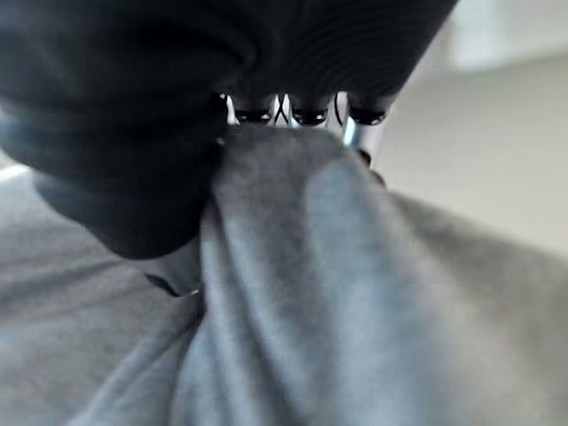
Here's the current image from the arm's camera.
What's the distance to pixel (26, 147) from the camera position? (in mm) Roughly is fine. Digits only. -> 61
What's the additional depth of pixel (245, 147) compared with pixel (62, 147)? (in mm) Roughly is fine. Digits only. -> 41
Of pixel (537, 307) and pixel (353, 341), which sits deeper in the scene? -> pixel (537, 307)
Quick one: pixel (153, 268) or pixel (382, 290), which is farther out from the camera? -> pixel (153, 268)
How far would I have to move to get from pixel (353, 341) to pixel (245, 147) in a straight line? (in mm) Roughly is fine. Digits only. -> 71
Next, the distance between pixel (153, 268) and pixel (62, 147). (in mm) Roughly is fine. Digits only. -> 51
